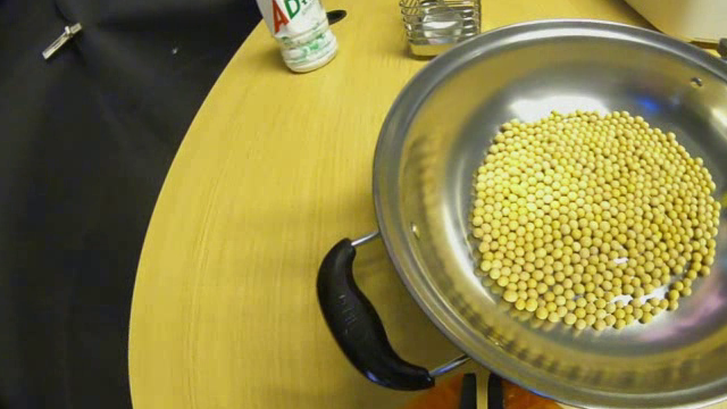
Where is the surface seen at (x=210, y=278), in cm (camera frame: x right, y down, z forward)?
(-12.6, 6.3, 26.8)

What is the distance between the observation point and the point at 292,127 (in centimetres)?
34.1

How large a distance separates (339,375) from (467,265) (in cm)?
10.9

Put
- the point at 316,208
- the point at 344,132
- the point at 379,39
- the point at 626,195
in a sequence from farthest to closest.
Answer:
the point at 379,39
the point at 344,132
the point at 316,208
the point at 626,195

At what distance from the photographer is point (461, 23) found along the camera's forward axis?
12.03 inches

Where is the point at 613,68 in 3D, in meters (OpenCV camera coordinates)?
(0.167, -0.113, 0.194)

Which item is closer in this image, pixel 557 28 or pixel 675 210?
pixel 675 210

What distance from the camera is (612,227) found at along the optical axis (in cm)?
17.3

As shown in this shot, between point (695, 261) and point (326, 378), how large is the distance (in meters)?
0.239

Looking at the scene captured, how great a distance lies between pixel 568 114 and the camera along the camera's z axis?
21.7 centimetres

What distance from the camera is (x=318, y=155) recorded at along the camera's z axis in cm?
30.8

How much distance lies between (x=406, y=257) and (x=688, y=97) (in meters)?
0.238

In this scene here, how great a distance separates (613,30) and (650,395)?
251mm

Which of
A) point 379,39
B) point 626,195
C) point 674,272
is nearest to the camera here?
point 674,272

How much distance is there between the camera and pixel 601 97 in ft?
0.686

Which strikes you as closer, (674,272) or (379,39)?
(674,272)

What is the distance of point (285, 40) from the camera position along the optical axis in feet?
1.171

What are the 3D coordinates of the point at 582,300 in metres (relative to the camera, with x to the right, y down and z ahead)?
(0.111, 0.059, 0.158)

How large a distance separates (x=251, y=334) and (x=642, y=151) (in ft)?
0.997

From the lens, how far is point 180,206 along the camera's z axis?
1.072ft

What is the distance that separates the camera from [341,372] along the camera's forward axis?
199 millimetres

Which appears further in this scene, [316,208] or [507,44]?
[316,208]

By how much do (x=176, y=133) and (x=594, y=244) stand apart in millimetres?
875
